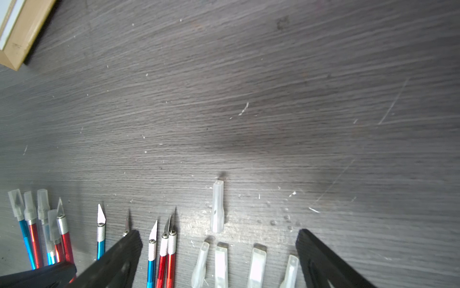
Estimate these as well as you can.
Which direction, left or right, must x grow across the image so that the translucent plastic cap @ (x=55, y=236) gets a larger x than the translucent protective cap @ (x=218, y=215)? left
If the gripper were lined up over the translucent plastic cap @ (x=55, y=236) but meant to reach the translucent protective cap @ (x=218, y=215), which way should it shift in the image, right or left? right
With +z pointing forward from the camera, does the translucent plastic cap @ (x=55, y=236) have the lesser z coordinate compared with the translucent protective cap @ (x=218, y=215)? no
